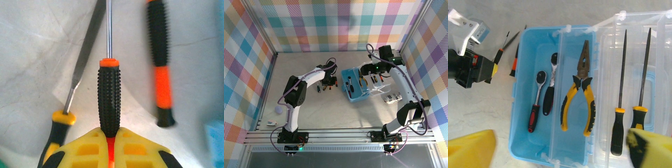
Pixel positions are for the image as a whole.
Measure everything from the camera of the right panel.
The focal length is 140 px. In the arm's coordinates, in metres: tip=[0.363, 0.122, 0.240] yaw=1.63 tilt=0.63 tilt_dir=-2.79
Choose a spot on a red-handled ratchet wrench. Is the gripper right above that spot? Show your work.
Red-handled ratchet wrench: pixel (534, 109)
Spot straight below the gripper: (581, 113)
Offset right in the image: about -0.108 m
Offset up in the image: about 0.011 m
Image right, in the arm's axes = (cos(yaw), sin(yaw)) = (cos(1.63), sin(1.63)) = (-0.059, 0.998)
Image up, in the arm's axes = (-sin(yaw), cos(yaw)) = (-0.998, -0.059)
Move = offset right * image right + offset up * image up = -0.108 * (-0.059, 0.998) + 0.011 * (-0.998, -0.059) = (-0.005, -0.108) m
Target = tip + move = (0.363, 0.122) + (-0.005, -0.108) = (0.358, 0.014) m
Length of the move = sqrt((-0.005)^2 + (-0.108)^2) = 0.108 m
Lined up (within 0.02 m)? 0.108 >= 0.02, so no
